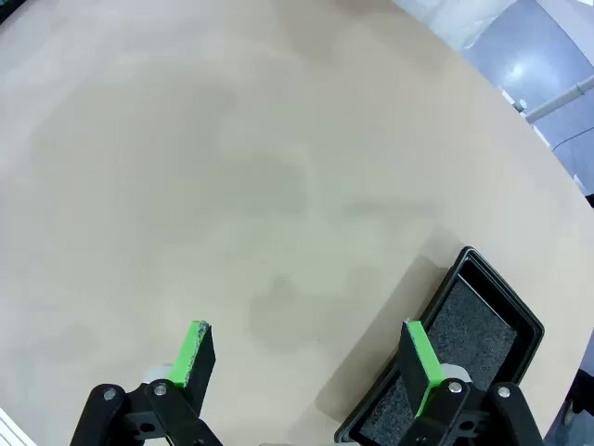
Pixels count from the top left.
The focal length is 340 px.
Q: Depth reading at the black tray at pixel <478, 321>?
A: 25.9 cm
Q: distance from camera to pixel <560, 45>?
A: 156.5 cm
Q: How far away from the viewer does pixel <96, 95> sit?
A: 24.4 cm
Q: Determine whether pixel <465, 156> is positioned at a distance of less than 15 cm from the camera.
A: no
